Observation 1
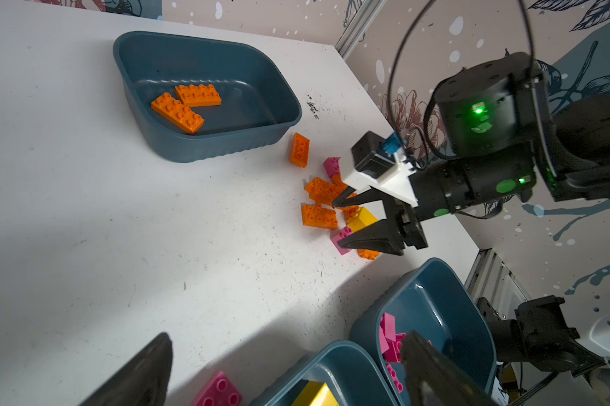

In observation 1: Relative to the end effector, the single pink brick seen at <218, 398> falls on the left.
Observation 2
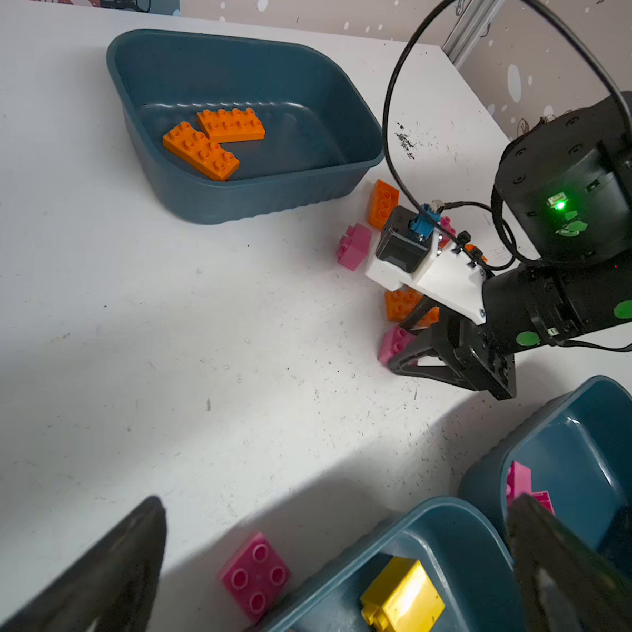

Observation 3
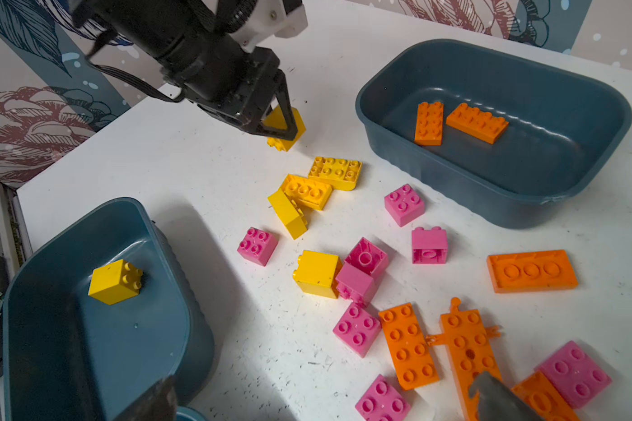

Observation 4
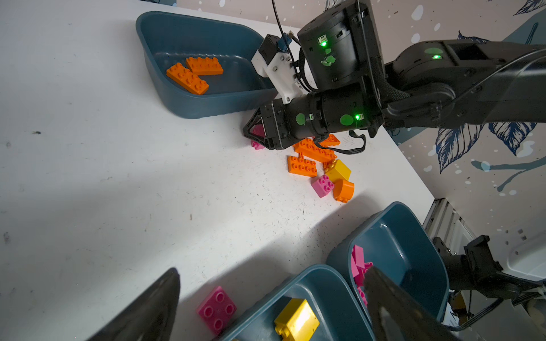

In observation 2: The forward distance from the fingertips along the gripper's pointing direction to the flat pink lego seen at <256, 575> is 0.064 meters.
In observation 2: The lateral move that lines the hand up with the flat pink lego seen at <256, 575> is 0.047 meters to the left.
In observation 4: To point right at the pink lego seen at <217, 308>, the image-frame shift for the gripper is down.
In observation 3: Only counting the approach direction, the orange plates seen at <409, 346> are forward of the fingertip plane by 0.126 meters.
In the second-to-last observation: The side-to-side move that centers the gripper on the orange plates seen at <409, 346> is 0.072 meters to the right.
